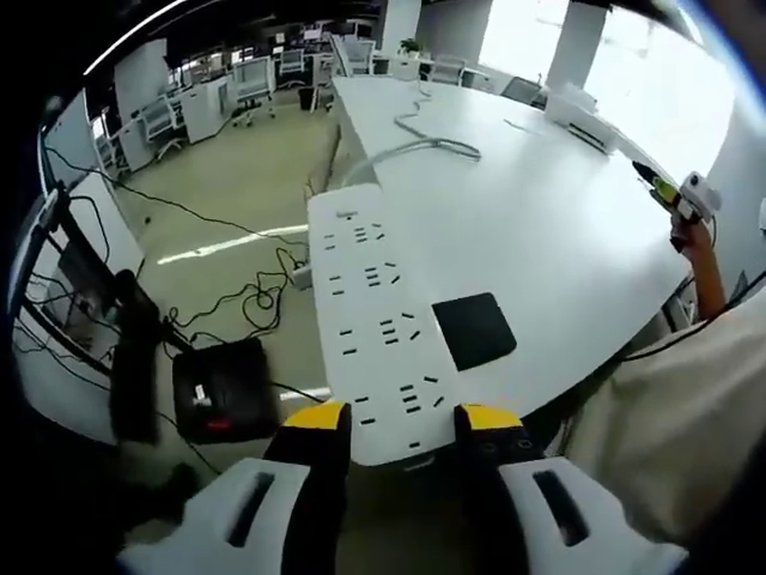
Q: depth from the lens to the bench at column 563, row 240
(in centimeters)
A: 25.0 cm
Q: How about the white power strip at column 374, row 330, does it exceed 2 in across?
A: Yes
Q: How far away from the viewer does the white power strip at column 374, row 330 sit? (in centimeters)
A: 14.9 cm
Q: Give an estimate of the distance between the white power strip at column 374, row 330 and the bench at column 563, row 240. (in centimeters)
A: 24.8 cm
